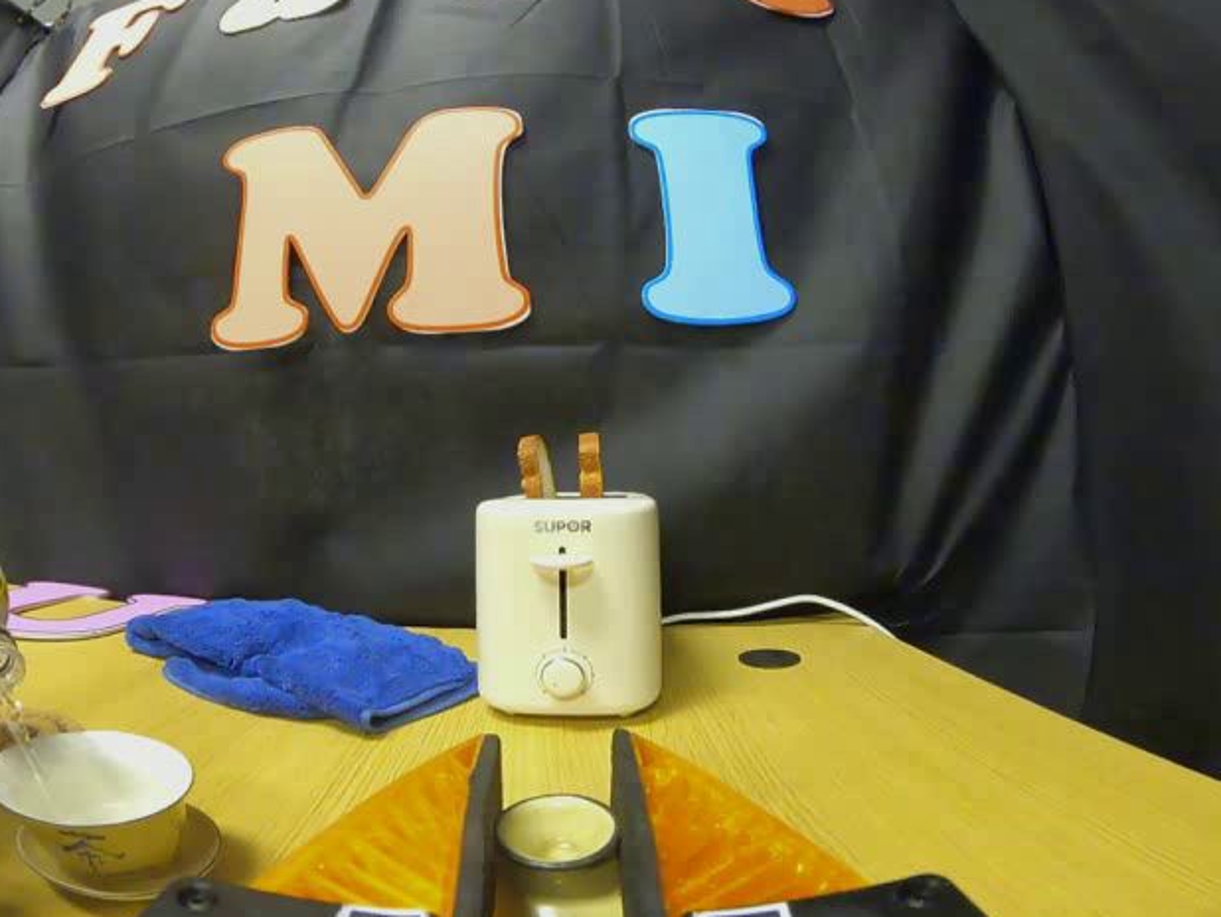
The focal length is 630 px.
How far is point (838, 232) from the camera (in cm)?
64.6
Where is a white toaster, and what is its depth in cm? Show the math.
Pixel: (566, 552)
Edge pixels: (477, 606), (659, 602)
Size in the image = sqrt((659 - 477)^2 + (606 - 602)^2) = 182 px
Real size: about 13.0 cm
Depth = focal length * real size / size in the image = 630 * 13.0 / 182 = 45.0 cm
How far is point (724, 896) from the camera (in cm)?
7.4
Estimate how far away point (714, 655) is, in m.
0.577
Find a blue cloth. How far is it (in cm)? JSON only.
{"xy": [267, 655], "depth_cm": 48.5}
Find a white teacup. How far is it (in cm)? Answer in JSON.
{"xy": [99, 809], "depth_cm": 16.3}
